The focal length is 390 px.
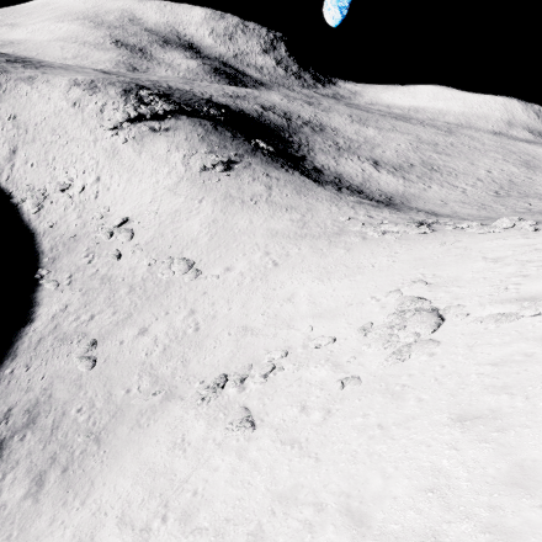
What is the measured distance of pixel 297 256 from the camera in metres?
29.5

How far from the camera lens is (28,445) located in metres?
17.0

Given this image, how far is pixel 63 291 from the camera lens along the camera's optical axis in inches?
1236

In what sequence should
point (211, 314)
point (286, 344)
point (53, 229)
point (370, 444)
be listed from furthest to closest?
point (53, 229) > point (211, 314) > point (286, 344) > point (370, 444)

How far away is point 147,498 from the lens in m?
12.4

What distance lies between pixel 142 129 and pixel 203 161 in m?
9.58

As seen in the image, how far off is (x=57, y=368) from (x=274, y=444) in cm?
1586

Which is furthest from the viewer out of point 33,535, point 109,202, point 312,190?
point 312,190

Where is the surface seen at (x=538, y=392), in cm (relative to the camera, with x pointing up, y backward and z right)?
(-282, -901, 622)

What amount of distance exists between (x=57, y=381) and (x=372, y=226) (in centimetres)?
2479

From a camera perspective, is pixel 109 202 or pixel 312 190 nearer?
pixel 109 202

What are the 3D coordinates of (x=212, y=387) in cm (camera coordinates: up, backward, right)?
(-517, -1743, -260)

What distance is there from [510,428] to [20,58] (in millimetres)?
92458

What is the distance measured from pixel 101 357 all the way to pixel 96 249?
1611 centimetres

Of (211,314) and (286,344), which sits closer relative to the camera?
(286,344)

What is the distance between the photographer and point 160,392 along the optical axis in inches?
736

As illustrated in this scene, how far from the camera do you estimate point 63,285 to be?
32058 millimetres

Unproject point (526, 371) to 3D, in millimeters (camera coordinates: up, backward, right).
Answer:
(-2547, -9839, 6471)

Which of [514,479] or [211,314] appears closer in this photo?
[514,479]

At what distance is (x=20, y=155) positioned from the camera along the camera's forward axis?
145ft

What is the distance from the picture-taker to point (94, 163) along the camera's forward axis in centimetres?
4480

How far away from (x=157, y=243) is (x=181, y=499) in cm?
2740

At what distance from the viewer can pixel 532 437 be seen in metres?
7.95
